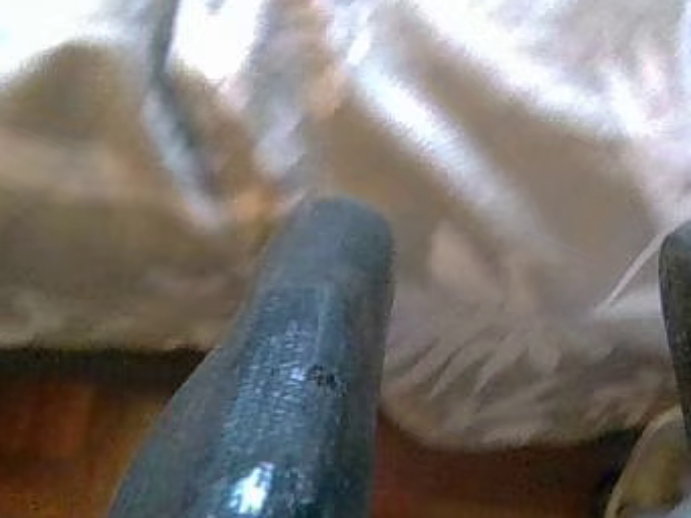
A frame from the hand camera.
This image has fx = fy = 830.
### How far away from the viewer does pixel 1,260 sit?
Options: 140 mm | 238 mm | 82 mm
238 mm

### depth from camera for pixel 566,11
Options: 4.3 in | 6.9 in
6.9 in

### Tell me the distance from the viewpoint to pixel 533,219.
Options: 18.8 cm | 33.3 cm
18.8 cm

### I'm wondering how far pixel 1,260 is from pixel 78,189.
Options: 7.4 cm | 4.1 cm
4.1 cm

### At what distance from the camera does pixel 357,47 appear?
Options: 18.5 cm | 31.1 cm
18.5 cm

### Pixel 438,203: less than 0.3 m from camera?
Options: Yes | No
Yes

